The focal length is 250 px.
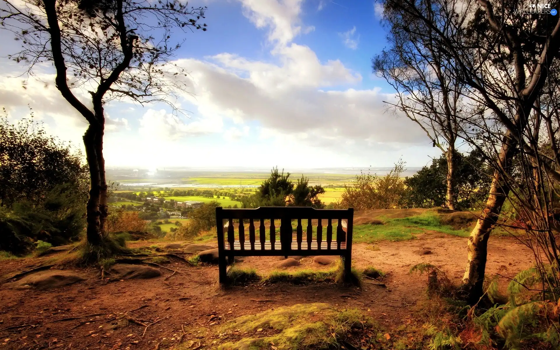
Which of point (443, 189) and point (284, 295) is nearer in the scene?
point (284, 295)

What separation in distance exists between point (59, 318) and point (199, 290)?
186 centimetres

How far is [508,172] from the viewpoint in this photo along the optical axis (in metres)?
2.56

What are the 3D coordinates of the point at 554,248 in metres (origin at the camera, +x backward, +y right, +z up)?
(-1.92, 2.08, -0.55)

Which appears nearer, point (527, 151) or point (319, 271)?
point (527, 151)

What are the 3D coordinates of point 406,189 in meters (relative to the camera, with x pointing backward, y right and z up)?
(-19.61, 9.76, -1.09)

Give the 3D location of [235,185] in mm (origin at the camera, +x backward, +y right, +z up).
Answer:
(-52812, -9306, -2274)

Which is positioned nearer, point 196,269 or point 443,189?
point 196,269

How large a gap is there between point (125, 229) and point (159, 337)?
46.8ft

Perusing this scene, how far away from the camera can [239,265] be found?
5.94 metres

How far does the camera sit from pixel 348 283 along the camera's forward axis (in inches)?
169

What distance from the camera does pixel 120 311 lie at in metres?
3.49

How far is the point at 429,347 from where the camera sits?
90.4 inches

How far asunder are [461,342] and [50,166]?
2020 centimetres

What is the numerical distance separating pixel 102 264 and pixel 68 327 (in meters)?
2.28

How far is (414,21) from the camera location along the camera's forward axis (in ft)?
10.0

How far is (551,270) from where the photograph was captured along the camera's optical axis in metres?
2.14

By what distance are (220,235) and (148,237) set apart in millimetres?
7958

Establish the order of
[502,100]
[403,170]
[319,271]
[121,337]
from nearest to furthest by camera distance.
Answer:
[502,100]
[121,337]
[319,271]
[403,170]

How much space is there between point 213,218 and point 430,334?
22.6 metres

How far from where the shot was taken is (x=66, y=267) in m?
4.95

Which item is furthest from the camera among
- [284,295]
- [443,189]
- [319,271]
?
[443,189]

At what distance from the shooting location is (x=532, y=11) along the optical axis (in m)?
2.63
